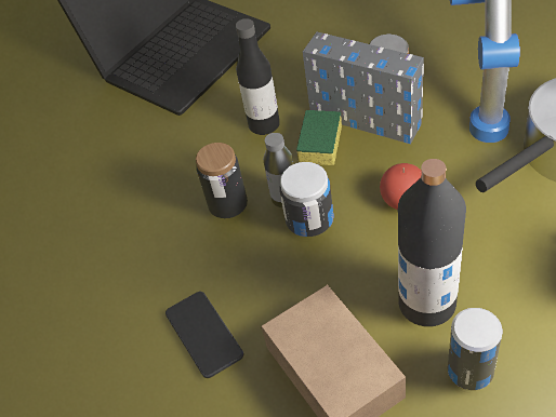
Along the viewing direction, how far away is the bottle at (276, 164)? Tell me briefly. About 1.26 m.
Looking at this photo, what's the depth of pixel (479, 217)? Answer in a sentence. That's 1.28 m.
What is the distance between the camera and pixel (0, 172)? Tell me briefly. Looks like 1.48 m.
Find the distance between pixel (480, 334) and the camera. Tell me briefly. Approximately 1.01 m.
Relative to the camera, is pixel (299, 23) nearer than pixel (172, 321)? no
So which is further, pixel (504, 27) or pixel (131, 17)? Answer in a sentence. That would be pixel (131, 17).
